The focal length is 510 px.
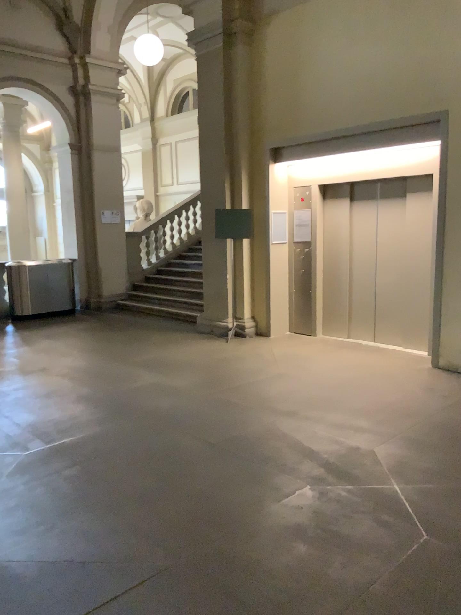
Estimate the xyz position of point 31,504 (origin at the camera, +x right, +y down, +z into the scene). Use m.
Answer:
(-1.11, 1.14, 2.88)

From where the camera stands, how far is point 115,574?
7.55 ft

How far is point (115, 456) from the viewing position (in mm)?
3463

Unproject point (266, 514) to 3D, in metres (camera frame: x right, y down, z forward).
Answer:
(0.20, 1.15, 2.75)

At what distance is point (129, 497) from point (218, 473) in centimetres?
58

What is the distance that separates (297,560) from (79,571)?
1000mm

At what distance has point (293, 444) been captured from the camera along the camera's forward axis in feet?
11.9

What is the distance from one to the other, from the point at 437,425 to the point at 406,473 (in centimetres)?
87

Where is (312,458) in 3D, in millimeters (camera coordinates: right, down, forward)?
(548, 1049, 3396)

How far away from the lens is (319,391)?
4723 millimetres

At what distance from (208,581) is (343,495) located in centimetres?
102

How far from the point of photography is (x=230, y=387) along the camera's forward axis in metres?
4.95

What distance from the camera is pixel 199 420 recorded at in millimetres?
4113

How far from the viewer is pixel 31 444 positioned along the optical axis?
3666 millimetres

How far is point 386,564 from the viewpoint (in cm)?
233

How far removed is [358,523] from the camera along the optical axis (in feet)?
8.71
